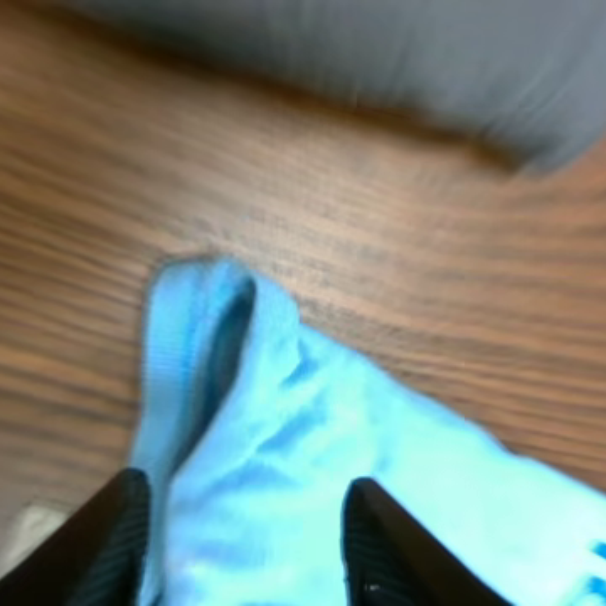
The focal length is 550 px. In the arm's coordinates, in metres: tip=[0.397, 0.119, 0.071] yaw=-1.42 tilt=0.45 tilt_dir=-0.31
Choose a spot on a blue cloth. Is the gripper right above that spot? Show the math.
Blue cloth: pixel (276, 419)
Going straight down, the gripper lands at: (201, 410)
Gap right in the picture: about 0.022 m
Gap up in the picture: about -0.002 m
Picture right, in the arm's axes = (cos(yaw), sin(yaw)) = (cos(-1.42), sin(-1.42)) = (0.150, -0.989)
Picture up, in the arm's axes = (-sin(yaw), cos(yaw)) = (0.989, 0.150)
Move = gap right * picture right + gap up * picture up = 0.022 * (0.150, -0.989) + (-0.002) * (0.989, 0.150) = (0.001, -0.022) m
Target = tip + move = (0.397, 0.119) + (0.001, -0.022) = (0.398, 0.097) m
Length of the move = sqrt(0.001^2 + (-0.022)^2) = 0.022 m
Lined up (within 0.02 m)? 0.022 >= 0.02, so no
